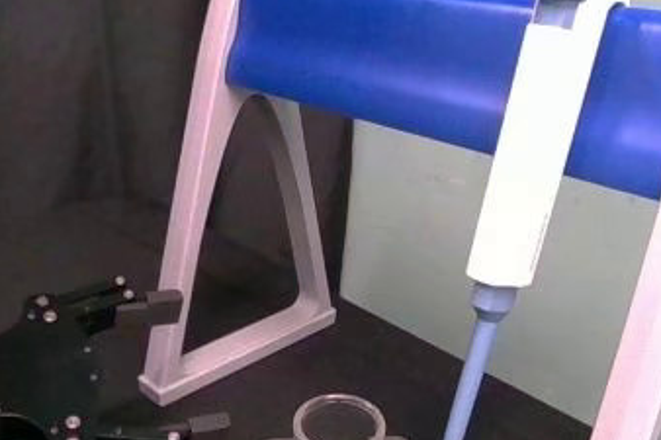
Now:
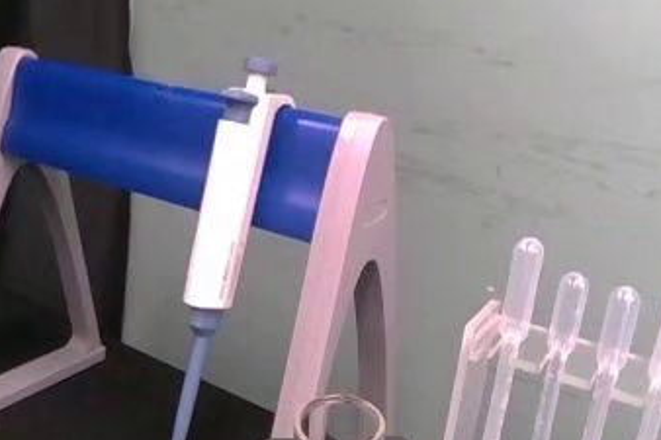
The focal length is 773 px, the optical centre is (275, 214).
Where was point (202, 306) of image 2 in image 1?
[493, 282]
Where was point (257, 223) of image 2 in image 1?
[570, 172]
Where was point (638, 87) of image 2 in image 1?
out of view
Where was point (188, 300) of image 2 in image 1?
[473, 272]
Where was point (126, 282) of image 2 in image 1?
[345, 230]
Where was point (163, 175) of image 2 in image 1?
[432, 105]
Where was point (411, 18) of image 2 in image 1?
out of view
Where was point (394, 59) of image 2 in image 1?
out of view
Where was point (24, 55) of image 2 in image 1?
out of view
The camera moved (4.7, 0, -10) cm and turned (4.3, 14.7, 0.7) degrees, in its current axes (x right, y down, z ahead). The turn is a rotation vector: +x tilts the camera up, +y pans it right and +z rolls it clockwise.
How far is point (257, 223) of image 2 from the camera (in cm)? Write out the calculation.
Same point in image 1: (570, 172)
Lens distortion: small
With the camera's turn undone = (570, 172) rotated by (-4.3, -14.7, -0.7) degrees = (358, 229)
Disparity in x = 358 − 257 = 101 px
Pixels from centre = 358 − 275 = 83 px
Depth = (focal length × move right − pixels from centre × move ahead) ÷ disparity = (773 × 4.7 − 83 × (-10)) ÷ 101 = (3633.1 − (-830)) ÷ 101 = 4463.1 ÷ 101 = 44.2 cm
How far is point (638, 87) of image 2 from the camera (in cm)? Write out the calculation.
Same point in image 1: out of view, so can't triangulate
Depth by eye ≈ 69.2 cm
